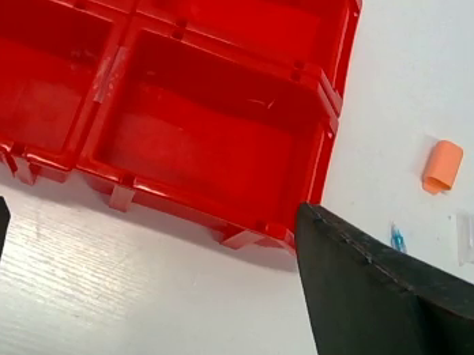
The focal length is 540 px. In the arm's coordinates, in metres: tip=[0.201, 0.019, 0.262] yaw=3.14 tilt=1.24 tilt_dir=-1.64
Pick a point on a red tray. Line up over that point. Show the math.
Red tray: pixel (74, 23)
Where the gripper would land: (99, 293)
Gap right in the picture: about -0.030 m
Gap up in the picture: about 0.182 m
Picture right, in the arm's axes = (cos(yaw), sin(yaw)) = (cos(3.14), sin(3.14)) = (-1.000, 0.002)
Picture up, in the arm's axes = (-sin(yaw), cos(yaw)) = (-0.002, -1.000)
Move = gap right * picture right + gap up * picture up = -0.030 * (-1.000, 0.002) + 0.182 * (-0.002, -1.000) = (0.030, -0.182) m
New position = tip + move = (0.201, 0.019) + (0.030, -0.182) = (0.231, -0.163) m
Distance to move = sqrt(0.030^2 + (-0.182)^2) = 0.184 m
Already lined up (within 0.02 m)? 0.184 >= 0.02, so no
